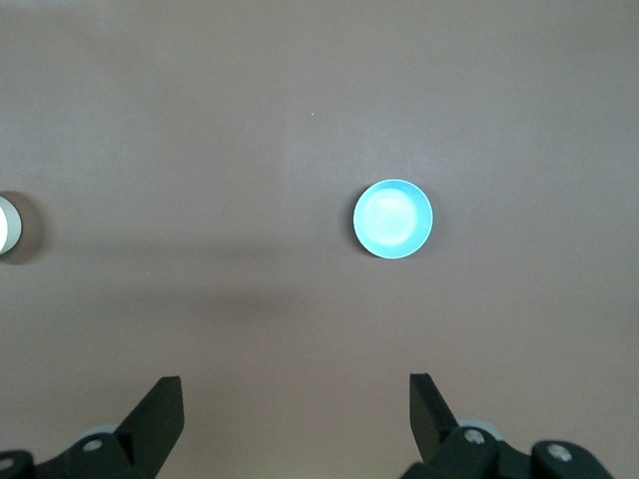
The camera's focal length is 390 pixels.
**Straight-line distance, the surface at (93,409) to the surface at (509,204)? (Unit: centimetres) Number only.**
78.5

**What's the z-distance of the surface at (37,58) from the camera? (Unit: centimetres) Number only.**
59.4

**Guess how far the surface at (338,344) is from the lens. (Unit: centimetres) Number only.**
65.2

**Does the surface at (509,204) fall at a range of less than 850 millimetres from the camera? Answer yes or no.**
yes

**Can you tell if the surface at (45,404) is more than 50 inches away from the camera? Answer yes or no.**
no

